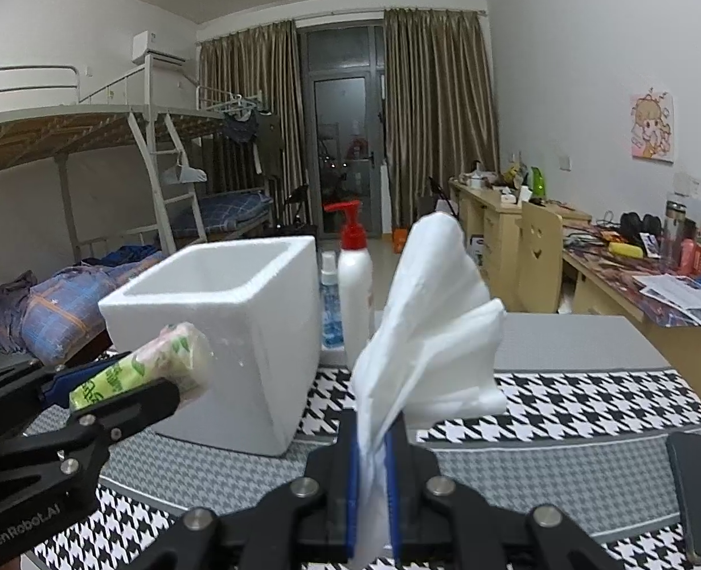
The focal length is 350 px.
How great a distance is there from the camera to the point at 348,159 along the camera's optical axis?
3.84 m

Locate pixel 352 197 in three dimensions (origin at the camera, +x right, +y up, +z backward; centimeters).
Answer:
(1.3, 101.9, -399.1)

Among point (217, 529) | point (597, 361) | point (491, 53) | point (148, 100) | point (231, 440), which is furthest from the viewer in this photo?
point (491, 53)

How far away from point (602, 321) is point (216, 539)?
24.63 inches

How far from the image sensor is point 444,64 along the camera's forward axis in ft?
10.23

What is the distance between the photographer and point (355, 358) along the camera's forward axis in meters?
0.41

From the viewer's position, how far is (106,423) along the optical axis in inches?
4.11

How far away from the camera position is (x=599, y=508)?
7.43 inches

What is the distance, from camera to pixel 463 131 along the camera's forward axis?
3372 millimetres

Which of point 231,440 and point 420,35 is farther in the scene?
point 420,35

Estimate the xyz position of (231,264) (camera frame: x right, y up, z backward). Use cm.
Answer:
(-14.2, 2.7, -40.3)

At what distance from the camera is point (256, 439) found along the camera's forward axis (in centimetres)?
28.5

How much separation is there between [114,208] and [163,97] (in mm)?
1409

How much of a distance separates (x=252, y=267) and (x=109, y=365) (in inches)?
10.40

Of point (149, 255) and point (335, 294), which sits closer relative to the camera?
point (335, 294)

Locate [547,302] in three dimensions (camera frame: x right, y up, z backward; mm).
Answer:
(646, -44, -1021)

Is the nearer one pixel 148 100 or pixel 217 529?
pixel 217 529

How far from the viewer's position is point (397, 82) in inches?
129.01

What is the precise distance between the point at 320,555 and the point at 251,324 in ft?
0.65

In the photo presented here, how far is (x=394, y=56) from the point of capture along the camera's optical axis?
317.1 cm

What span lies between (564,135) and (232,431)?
2.40 m

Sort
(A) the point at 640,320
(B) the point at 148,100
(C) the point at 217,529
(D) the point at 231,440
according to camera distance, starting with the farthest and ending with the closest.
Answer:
(B) the point at 148,100 → (A) the point at 640,320 → (D) the point at 231,440 → (C) the point at 217,529

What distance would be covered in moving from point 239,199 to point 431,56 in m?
2.56
